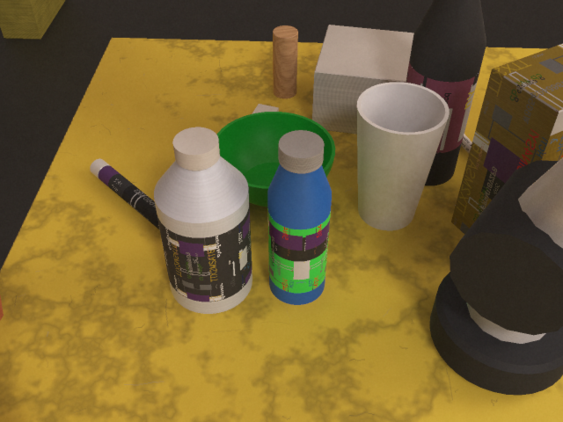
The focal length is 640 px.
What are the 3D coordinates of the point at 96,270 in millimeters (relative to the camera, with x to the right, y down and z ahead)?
(-154, 49, 528)

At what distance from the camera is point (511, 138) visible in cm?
46.8

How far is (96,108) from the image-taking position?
69.5 centimetres

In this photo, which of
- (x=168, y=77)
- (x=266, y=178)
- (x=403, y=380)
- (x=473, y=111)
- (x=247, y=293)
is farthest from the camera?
(x=168, y=77)

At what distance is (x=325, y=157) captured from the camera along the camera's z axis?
23.27 inches

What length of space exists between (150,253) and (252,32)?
191.8 centimetres

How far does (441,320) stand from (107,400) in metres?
0.241

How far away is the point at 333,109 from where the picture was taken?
64.7 cm

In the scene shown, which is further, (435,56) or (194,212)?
(435,56)

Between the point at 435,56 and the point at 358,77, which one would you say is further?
the point at 358,77

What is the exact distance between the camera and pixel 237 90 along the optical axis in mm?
722

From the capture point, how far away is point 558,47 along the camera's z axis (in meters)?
0.482

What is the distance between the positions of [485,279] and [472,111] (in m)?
0.344

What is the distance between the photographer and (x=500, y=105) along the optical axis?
46.6 cm

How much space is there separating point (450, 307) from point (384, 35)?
1.094 ft

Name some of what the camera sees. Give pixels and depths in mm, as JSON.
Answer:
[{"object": "cylinder", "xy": [285, 61], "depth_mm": 677}, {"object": "bottle", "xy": [298, 220], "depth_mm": 437}]

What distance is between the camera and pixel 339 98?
637 mm

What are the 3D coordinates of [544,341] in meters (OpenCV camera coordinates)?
(0.180, 0.090, 0.437)
